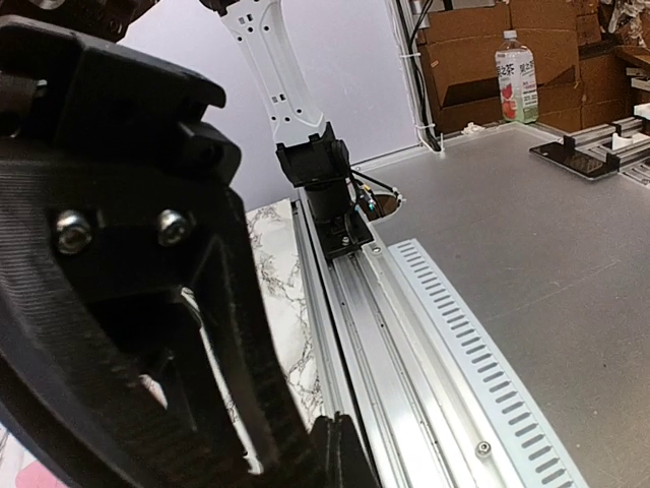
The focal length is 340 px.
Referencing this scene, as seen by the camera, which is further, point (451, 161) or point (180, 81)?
point (451, 161)

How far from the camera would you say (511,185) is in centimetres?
47.4

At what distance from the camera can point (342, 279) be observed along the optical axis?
1.339ft

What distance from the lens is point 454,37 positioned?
5.286 feet

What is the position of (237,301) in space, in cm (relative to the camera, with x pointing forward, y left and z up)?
(6.4, 1.8, -1.0)

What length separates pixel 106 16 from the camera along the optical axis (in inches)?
3.97

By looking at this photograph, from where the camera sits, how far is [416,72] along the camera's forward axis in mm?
614

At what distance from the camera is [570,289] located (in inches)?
11.16

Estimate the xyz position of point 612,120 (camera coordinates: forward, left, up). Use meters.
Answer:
(2.033, -2.322, 1.077)

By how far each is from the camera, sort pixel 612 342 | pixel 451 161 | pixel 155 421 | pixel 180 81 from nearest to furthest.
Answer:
1. pixel 155 421
2. pixel 180 81
3. pixel 612 342
4. pixel 451 161

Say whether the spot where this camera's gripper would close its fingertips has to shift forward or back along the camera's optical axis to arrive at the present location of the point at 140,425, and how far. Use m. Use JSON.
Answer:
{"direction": "back", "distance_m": 0.058}

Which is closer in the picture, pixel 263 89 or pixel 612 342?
pixel 612 342

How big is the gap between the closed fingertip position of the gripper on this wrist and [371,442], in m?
0.168

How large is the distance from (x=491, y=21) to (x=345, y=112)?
1.707 meters

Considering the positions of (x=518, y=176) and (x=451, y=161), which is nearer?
(x=518, y=176)

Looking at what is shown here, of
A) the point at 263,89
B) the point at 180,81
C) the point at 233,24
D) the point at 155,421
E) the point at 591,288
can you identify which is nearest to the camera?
the point at 155,421

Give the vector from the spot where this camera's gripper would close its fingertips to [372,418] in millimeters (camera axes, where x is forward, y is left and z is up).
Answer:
(156, -31, -79)

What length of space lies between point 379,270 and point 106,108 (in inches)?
14.37

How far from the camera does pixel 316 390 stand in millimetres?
287

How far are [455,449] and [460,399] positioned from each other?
4.4cm

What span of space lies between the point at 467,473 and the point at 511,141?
0.623m

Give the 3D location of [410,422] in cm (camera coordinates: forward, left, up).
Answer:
(23.5, -6.0, -13.0)

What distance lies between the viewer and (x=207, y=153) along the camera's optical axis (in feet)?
0.245

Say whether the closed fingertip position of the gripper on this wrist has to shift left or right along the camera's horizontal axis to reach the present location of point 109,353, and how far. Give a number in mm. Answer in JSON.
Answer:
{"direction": "left", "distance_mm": 30}

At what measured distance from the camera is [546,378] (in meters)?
0.223

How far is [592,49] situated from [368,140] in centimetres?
247.0

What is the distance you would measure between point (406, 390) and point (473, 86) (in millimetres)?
2022
